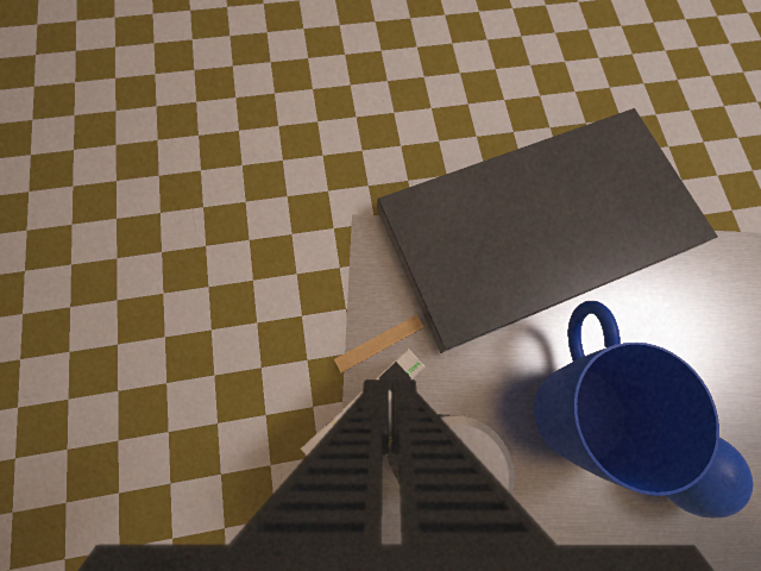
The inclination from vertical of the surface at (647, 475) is 5°.
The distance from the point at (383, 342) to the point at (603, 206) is 22 centimetres.
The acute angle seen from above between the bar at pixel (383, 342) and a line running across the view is 29°.
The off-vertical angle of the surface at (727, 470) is 79°.
